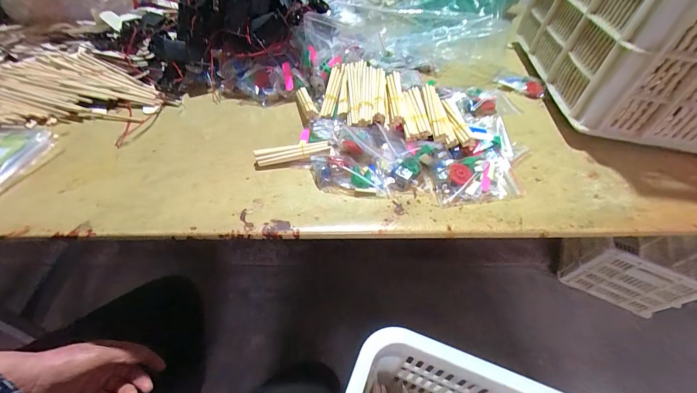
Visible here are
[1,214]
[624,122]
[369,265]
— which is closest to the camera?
[1,214]

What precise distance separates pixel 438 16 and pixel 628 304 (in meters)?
1.10

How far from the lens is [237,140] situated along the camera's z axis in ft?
1.54

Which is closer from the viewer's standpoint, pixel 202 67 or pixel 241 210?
pixel 241 210

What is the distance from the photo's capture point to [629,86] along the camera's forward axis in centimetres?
41.9

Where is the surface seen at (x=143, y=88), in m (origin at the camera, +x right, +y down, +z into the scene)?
(-0.347, -0.183, 0.523)

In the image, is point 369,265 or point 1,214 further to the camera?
point 369,265

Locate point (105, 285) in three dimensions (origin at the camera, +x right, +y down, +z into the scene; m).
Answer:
(-0.851, 0.310, 1.081)

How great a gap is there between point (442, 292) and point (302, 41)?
0.96 m

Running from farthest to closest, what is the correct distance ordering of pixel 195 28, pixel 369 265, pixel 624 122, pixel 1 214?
pixel 369 265 → pixel 195 28 → pixel 624 122 → pixel 1 214

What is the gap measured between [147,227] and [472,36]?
0.64 m

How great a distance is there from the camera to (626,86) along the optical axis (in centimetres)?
42.2

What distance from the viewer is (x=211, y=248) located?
107.6 cm

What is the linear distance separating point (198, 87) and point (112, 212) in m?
0.30

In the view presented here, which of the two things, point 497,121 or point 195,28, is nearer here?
point 497,121

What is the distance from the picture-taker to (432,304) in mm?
1155

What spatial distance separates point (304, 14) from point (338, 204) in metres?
0.34

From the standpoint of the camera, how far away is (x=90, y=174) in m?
0.40

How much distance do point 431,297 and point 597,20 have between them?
938 millimetres

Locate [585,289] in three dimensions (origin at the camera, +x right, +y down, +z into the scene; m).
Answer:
(0.807, 0.317, 1.053)

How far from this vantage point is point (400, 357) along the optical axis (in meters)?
0.40

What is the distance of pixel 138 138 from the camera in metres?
0.46

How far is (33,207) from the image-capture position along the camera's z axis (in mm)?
354
